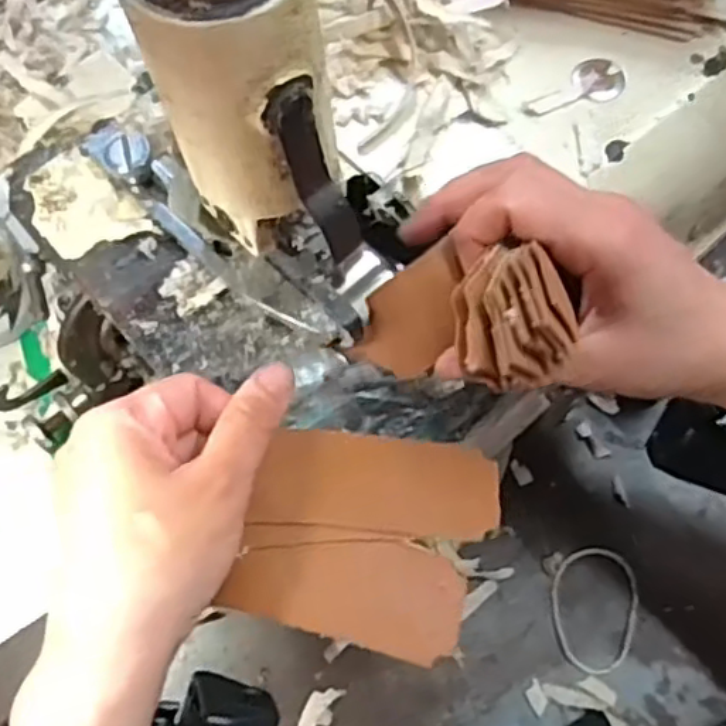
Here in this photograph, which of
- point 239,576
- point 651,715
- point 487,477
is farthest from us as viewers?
point 651,715

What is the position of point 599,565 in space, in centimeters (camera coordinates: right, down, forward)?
(12.5, 10.7, 44.0)

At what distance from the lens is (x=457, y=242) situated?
313 millimetres

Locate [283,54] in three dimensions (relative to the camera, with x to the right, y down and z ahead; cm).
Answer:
(-2.0, -8.0, 21.3)

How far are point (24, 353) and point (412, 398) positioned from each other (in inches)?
10.56

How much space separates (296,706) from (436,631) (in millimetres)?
165

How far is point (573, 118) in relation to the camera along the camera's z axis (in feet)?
1.235

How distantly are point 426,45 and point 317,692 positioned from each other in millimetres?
324

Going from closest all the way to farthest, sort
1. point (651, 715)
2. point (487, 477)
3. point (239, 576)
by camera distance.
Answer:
point (239, 576) < point (487, 477) < point (651, 715)

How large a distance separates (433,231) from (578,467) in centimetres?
18.8

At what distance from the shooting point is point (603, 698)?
41.7 centimetres

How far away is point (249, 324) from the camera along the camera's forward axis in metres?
0.343

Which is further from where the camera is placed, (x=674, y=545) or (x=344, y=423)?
(x=674, y=545)

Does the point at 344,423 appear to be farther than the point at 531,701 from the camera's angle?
No

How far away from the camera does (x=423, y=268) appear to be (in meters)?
0.323

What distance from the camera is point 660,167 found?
382 mm

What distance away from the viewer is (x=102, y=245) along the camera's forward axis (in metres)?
0.362

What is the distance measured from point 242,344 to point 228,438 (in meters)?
0.063

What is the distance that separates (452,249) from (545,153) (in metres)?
0.088

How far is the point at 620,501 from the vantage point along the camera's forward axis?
44.8 cm

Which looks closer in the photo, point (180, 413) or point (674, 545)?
point (180, 413)

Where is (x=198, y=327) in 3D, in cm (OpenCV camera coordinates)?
(-6.9, -1.5, 35.0)

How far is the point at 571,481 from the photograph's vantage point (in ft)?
1.493
